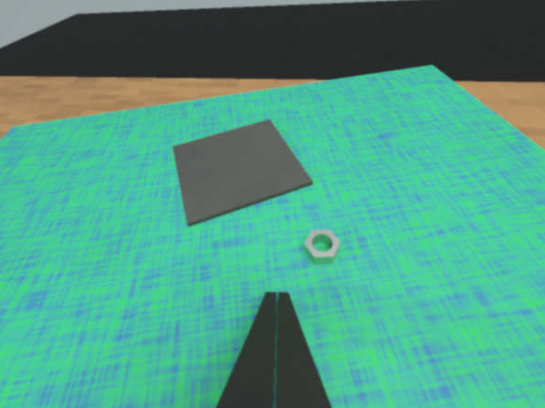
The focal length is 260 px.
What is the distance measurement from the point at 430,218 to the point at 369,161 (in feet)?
0.184

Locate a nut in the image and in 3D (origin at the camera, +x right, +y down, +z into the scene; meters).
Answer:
(323, 238), at (0.028, 0.019, 0.142)

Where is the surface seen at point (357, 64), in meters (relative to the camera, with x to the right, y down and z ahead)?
(0.760, -1.243, 2.307)

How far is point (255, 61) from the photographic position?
255.3 cm

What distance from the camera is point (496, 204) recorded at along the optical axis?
0.493 feet

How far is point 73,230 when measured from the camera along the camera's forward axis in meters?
0.168

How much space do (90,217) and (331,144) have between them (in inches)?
6.85

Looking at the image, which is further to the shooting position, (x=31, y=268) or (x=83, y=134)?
(x=83, y=134)

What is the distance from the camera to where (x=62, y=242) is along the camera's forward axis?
0.533 ft

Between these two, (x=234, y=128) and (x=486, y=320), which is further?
(x=234, y=128)

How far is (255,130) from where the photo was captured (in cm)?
21.4

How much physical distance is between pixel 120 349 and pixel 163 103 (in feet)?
0.739

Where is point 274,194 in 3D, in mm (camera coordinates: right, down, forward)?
(1, -6, 167)

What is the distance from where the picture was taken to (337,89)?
0.826ft

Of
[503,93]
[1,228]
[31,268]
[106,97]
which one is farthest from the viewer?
[106,97]

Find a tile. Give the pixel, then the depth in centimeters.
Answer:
[236,170], 18.5 centimeters

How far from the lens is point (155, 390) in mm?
109

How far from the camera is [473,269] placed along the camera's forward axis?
127 millimetres

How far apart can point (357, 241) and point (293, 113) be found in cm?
13.7
